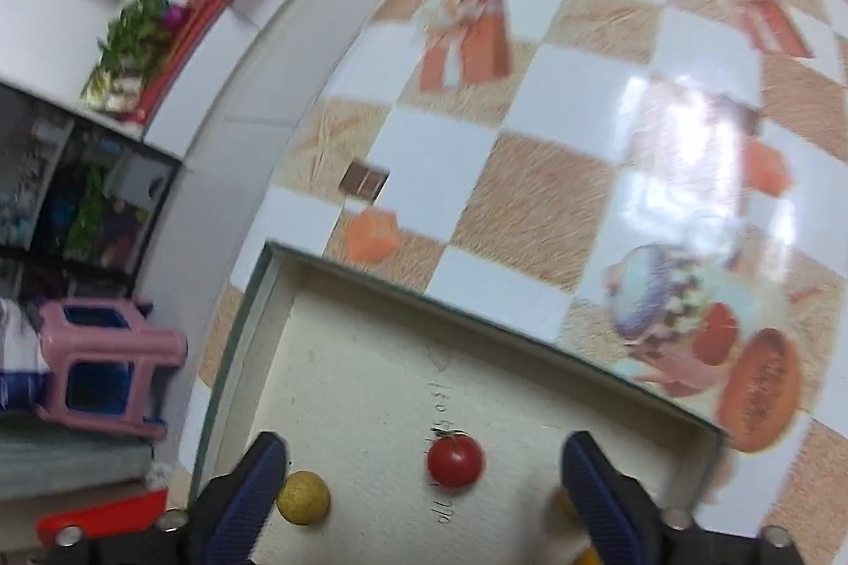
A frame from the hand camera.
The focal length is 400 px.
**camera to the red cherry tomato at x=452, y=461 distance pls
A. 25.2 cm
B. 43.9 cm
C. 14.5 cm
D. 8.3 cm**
C. 14.5 cm

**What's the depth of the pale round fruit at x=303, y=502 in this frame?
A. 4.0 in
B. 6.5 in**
B. 6.5 in

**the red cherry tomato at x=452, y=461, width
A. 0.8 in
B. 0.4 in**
A. 0.8 in

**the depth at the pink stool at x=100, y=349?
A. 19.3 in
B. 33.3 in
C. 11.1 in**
B. 33.3 in

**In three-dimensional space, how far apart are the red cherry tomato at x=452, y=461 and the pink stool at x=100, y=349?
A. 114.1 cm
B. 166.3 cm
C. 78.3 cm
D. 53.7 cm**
A. 114.1 cm

